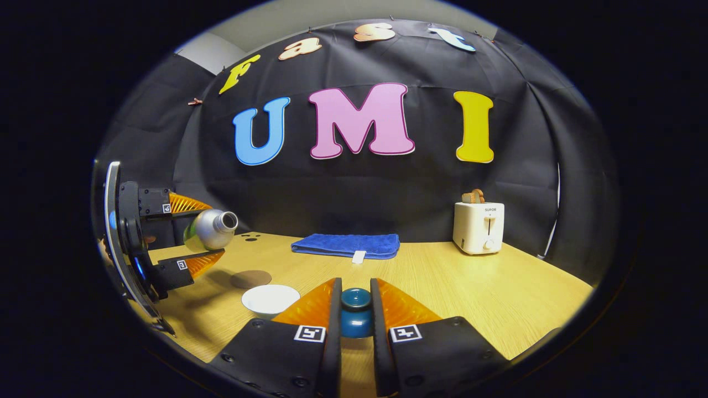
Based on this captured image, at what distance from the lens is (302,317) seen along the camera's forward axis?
0.08 metres

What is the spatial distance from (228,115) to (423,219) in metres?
1.21

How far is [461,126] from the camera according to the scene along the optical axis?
486mm

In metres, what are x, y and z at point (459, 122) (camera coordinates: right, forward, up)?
(0.367, 0.486, 0.323)

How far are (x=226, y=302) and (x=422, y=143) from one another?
2.416 feet

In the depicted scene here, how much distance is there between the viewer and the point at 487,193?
1.700ft

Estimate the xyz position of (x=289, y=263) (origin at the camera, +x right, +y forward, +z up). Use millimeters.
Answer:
(-196, 474, -203)

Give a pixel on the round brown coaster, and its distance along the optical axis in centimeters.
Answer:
[250, 278], 34.3 centimeters

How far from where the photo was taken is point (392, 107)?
0.54 m

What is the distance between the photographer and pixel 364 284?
351 mm

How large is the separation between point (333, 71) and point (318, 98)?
17.3 centimetres

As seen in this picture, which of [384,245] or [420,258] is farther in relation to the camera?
[384,245]

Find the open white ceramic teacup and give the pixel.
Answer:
(270,299)

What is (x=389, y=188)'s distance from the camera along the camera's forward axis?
2.086 ft

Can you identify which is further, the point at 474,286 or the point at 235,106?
the point at 235,106

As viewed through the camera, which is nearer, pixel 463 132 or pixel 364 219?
pixel 463 132

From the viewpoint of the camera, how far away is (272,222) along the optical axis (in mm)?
806

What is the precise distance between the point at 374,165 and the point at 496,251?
526mm

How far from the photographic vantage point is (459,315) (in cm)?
18.6
